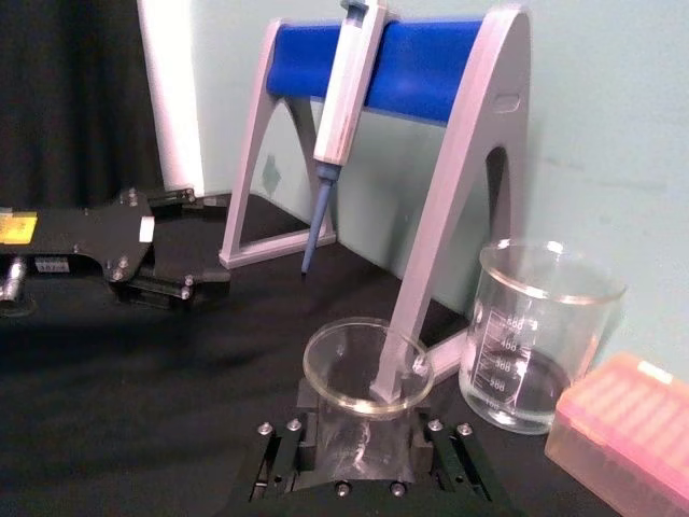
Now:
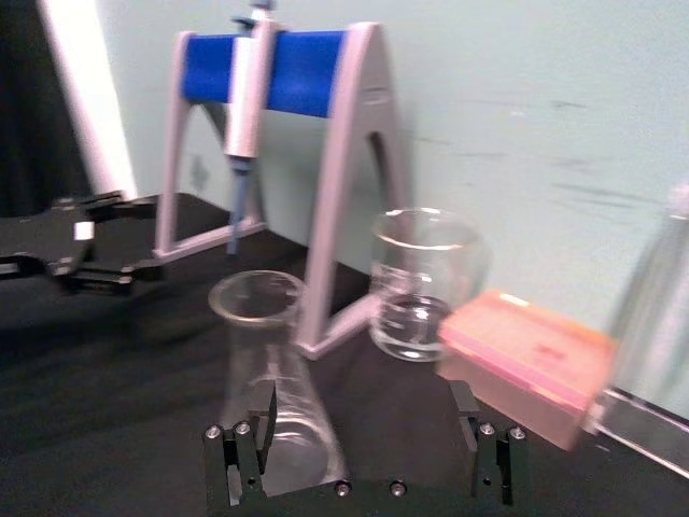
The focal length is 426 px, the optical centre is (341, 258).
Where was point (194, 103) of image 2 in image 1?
[278, 99]
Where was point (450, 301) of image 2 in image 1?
[570, 364]
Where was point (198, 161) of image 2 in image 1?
[272, 160]
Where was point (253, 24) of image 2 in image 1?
[365, 10]
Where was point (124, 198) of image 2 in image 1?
[193, 196]
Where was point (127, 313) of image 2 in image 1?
[183, 322]
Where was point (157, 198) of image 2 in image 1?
[228, 199]
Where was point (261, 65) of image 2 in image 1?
[365, 57]
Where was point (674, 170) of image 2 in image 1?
out of view
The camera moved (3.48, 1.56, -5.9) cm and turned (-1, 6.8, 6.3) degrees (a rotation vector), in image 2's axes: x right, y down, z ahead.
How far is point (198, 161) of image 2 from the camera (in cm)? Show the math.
Match in image 1: (272, 160)
Lens distortion: small
Without the rotation = (272, 160) rotated by (1, -6.8, -6.3) degrees = (207, 161)
Shift in x = 207 - 198 = 9 px, too small to triangulate
Depth ~ 77.1 cm
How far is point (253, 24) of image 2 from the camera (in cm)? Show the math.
Match in image 1: (365, 10)
Lens distortion: small
Without the rotation = (365, 10) rotated by (1, -6.8, -6.3) degrees = (286, 1)
Shift in x = 286 - 253 = 33 px
Pixels from centre = 286 - 341 = -55 px
Depth = (focal length * move right - pixels from centre * move ahead) / shift = (426 * 3.48 - (-55) * (-5.9)) / 33 = (1482.48 - 324.5) / 33 = 1157.98 / 33 = 35.1 cm
